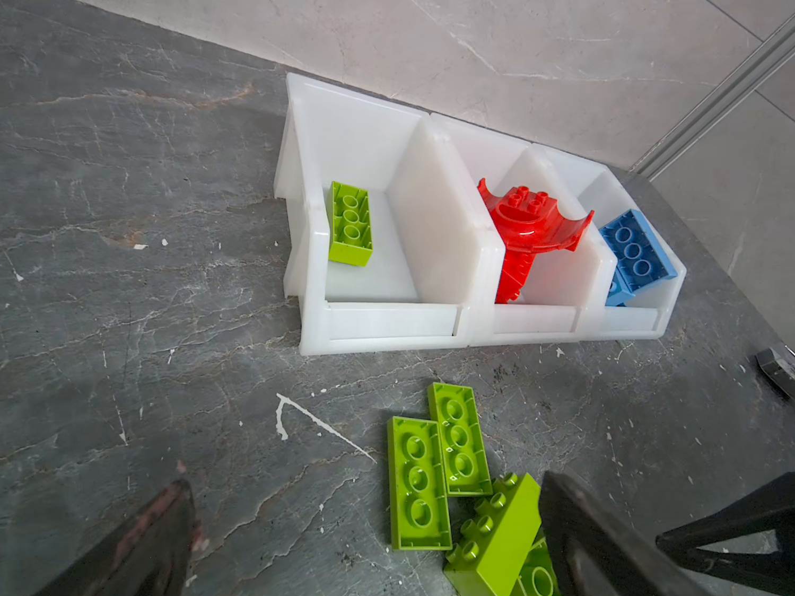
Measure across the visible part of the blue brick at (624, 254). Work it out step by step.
True size ≈ 6.3 cm
Edge pixels: (609, 223), (641, 288)
Size in the image = √((641 - 609)² + (288 - 223)²) = 72 px
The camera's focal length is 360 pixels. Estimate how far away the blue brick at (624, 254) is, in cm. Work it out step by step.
Distance from the camera = focal length × true size / size in the image = 360 × 6.3 / 72 = 31.5 cm
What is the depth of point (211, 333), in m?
0.216
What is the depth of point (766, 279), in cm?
60.1
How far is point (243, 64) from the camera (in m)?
0.381
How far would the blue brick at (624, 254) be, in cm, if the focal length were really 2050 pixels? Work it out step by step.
Distance from the camera = focal length × true size / size in the image = 2050 × 6.3 / 72 = 179.4 cm
